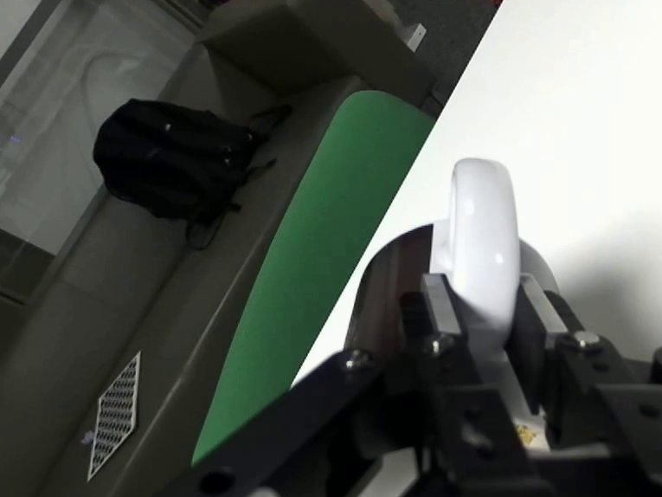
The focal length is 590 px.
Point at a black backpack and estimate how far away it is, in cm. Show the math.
Position in the image: (179, 158)
Opposite edges: (122, 106), (248, 179)
Apparent size = √((248 − 122)² + (179 − 106)²) = 146 px
True size ≈ 46.4 cm
Distance = focal length × true size ÷ apparent size = 590 × 46.4 ÷ 146 = 187.5 cm
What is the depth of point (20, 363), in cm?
170.5
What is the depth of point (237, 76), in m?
1.958
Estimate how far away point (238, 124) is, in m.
1.968
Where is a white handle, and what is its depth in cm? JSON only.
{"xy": [485, 234], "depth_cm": 16.0}
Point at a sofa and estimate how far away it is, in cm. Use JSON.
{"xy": [106, 302], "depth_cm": 180.8}
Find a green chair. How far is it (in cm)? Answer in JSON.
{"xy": [326, 242], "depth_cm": 62.9}
